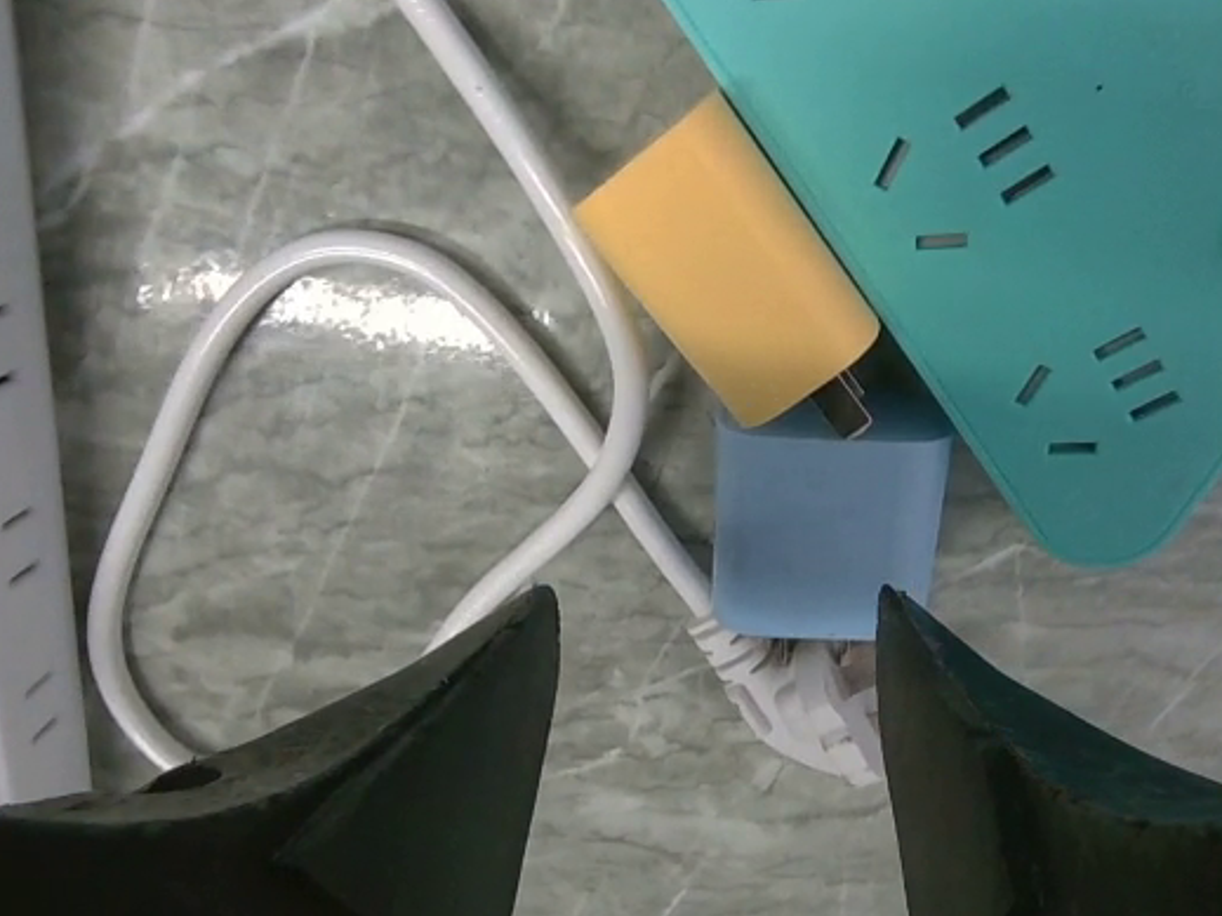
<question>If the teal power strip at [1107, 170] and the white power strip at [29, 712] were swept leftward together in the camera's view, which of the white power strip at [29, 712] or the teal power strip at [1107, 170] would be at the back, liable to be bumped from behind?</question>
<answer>The teal power strip</answer>
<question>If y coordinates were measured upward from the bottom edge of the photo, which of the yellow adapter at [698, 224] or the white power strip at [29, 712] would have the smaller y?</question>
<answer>The white power strip</answer>
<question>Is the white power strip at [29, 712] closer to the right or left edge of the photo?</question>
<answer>Left</answer>
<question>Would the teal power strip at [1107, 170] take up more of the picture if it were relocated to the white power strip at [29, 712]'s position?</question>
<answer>No</answer>
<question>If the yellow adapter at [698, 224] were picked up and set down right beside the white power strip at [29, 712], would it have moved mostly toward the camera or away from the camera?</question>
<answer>Away from the camera</answer>
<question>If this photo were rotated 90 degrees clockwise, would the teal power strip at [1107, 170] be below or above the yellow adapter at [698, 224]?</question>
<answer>Below</answer>
